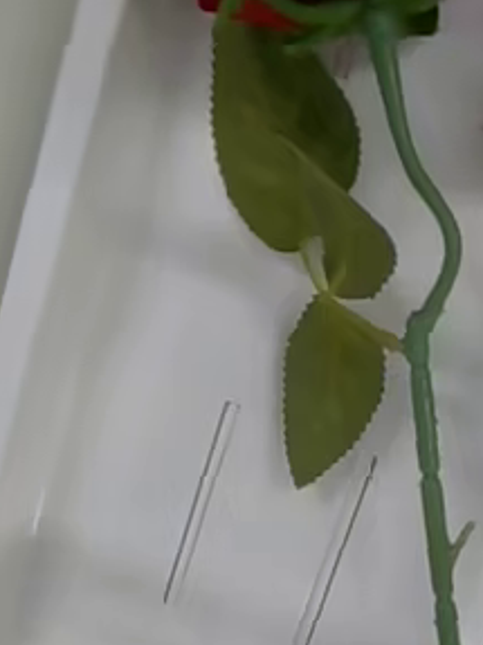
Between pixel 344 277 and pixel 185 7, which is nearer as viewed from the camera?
pixel 344 277

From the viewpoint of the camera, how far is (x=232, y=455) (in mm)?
293

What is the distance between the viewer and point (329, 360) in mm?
275

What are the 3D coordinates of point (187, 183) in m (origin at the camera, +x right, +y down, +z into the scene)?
(-0.016, -0.043, 0.293)

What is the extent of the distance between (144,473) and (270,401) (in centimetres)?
5.0

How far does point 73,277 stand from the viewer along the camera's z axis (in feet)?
0.92

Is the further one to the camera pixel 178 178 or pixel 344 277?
pixel 178 178

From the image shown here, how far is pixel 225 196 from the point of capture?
29.1 cm

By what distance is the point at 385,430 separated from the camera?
0.930 feet

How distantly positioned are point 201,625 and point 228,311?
0.355ft

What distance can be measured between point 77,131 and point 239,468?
113 mm

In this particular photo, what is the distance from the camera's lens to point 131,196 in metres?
0.29

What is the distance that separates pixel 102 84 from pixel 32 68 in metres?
0.05

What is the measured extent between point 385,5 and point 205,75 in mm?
73

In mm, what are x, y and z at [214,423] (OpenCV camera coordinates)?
(-9, 34, 294)

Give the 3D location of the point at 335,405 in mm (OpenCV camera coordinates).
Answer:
(29, 26, 275)

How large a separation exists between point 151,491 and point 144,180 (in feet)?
0.33

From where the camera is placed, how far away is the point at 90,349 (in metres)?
0.30

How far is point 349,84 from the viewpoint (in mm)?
283

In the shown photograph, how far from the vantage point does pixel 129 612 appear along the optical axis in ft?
0.99

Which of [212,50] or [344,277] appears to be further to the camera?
[212,50]
